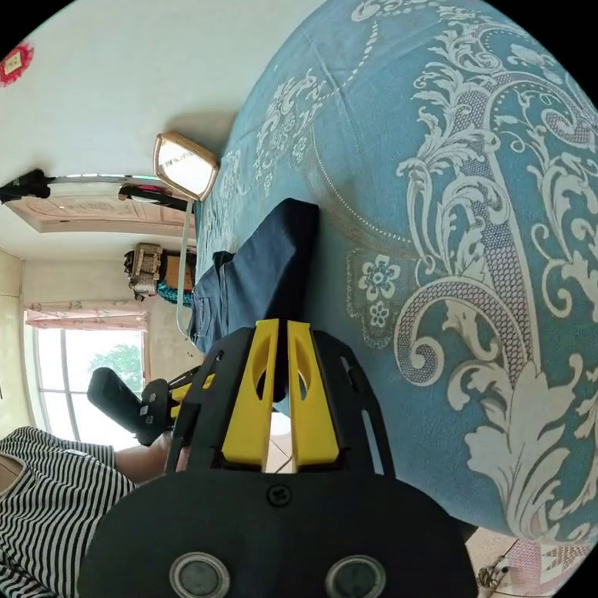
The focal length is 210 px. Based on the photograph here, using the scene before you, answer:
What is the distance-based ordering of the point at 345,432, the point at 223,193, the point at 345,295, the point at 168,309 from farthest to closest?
the point at 168,309
the point at 223,193
the point at 345,295
the point at 345,432

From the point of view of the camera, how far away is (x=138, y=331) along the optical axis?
2.725m

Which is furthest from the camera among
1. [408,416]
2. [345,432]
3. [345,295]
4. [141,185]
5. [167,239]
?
[167,239]

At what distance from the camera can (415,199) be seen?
0.500 feet

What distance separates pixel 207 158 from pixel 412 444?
1.205 meters

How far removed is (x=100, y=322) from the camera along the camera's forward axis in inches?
91.00

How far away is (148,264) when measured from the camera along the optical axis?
2132 mm

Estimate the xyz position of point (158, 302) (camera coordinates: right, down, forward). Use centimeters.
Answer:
(-216.0, 0.2, 291.6)

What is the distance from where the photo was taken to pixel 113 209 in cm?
141.6

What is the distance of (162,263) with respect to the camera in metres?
2.325

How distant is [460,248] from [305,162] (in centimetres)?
26.3

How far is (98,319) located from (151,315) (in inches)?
33.57

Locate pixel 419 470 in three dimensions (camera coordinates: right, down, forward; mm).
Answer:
(93, 121, 112)

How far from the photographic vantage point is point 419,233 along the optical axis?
149 mm

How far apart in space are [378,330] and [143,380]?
151.09 inches

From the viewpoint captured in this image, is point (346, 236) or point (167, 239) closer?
point (346, 236)

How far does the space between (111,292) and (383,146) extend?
361.2 cm

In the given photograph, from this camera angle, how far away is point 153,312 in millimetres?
2866

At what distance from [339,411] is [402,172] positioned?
19.3 cm

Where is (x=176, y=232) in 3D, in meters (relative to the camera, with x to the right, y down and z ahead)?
(-1.328, -0.780, 2.114)

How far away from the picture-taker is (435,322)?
0.430 ft

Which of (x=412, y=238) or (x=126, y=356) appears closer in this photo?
(x=412, y=238)

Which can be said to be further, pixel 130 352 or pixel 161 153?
pixel 130 352
